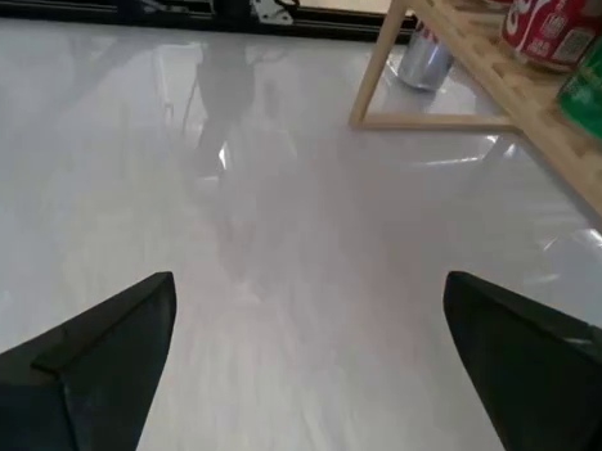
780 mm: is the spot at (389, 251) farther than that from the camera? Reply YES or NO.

NO

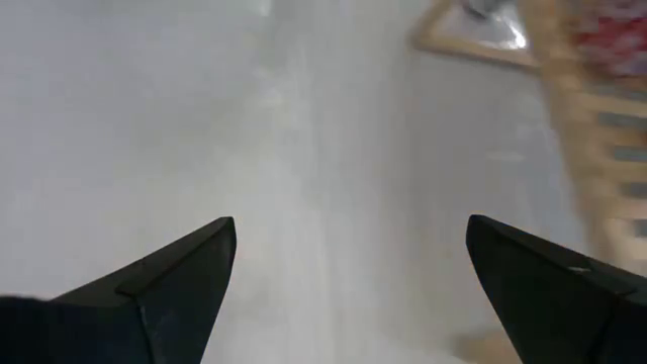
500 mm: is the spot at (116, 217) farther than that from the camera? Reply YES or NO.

NO

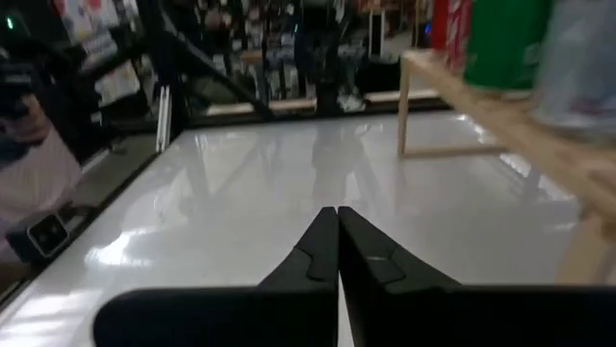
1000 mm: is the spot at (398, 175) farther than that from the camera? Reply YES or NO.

NO

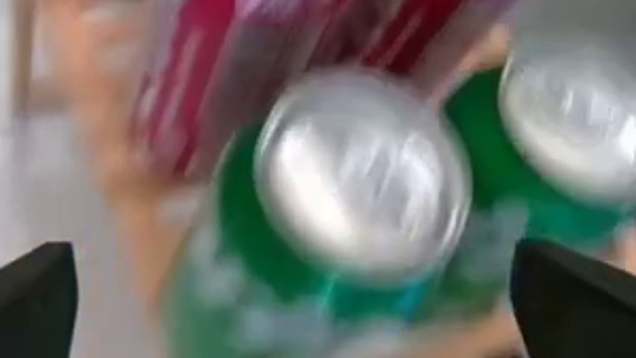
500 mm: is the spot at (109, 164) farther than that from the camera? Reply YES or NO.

NO

